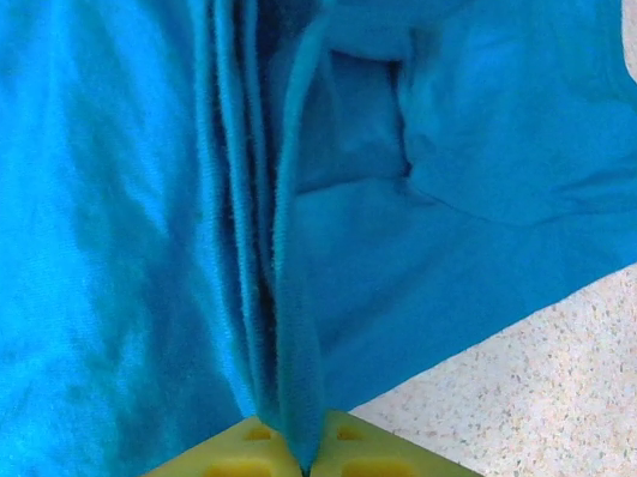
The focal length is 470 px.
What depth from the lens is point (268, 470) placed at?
68 mm

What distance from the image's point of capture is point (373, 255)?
22.3 cm

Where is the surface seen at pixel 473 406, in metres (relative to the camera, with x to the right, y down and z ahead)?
(0.084, 0.092, 0.253)

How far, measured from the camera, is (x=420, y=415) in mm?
236

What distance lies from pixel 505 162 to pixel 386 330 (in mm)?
114

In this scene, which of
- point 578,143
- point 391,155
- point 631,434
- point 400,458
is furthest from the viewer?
point 631,434

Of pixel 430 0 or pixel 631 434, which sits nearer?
pixel 430 0

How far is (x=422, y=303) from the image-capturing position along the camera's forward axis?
0.23 metres

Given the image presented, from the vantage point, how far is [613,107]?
0.971ft

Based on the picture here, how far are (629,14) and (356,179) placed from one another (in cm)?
28.1

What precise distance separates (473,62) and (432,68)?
0.03 metres

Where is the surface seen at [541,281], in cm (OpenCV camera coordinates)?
(13.0, 2.5, 27.7)

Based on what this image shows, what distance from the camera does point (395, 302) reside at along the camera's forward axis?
227mm

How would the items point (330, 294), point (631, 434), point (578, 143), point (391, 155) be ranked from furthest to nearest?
point (631, 434) → point (578, 143) → point (391, 155) → point (330, 294)

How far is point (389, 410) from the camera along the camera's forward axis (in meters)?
0.23

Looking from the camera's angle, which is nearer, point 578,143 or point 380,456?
point 380,456

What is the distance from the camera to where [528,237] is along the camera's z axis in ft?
0.89

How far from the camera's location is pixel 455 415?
247 mm

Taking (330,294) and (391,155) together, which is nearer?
(330,294)

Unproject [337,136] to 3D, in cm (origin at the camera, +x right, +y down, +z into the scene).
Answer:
(0.9, -4.7, 21.9)

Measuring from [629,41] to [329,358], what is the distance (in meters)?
0.33

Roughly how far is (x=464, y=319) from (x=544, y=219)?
0.259 ft

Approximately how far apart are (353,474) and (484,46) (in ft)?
0.79
